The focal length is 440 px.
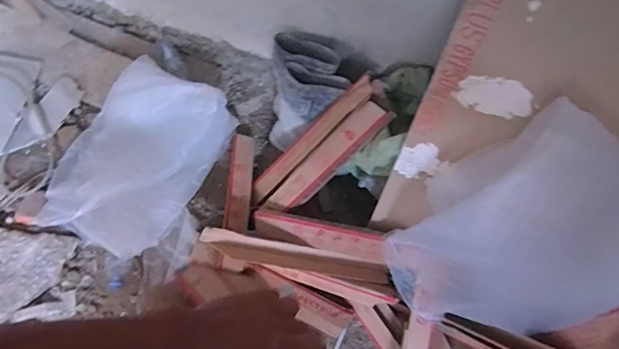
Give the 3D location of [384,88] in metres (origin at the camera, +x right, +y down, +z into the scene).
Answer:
(0.189, -0.217, 1.117)

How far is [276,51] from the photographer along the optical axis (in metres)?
1.180

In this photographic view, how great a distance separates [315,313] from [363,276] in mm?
176

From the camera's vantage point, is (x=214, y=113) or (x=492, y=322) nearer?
(x=492, y=322)

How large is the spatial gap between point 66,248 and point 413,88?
3.436 feet

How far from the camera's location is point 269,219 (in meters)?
1.222

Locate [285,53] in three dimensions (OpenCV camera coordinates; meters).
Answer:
(-0.064, -0.319, 1.172)

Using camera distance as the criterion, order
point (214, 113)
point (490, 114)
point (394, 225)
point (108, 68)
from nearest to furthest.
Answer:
1. point (490, 114)
2. point (394, 225)
3. point (214, 113)
4. point (108, 68)

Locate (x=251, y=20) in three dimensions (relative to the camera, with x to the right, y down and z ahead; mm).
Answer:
(-170, -456, 1314)

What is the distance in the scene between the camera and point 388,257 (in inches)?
44.35

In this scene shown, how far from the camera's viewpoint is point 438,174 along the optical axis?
105.1cm

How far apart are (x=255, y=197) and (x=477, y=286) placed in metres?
0.642

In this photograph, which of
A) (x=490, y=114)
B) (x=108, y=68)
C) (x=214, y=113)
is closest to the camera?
(x=490, y=114)

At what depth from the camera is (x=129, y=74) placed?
130.4cm

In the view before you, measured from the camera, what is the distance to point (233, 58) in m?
1.463

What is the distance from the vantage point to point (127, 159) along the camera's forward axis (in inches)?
49.78

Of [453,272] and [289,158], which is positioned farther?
[289,158]

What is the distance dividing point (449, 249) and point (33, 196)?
1.158 m

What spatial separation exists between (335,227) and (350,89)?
36.2 centimetres

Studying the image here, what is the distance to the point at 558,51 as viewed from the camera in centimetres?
84.4

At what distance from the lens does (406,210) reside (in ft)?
3.688

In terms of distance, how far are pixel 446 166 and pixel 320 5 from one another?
1.648 ft
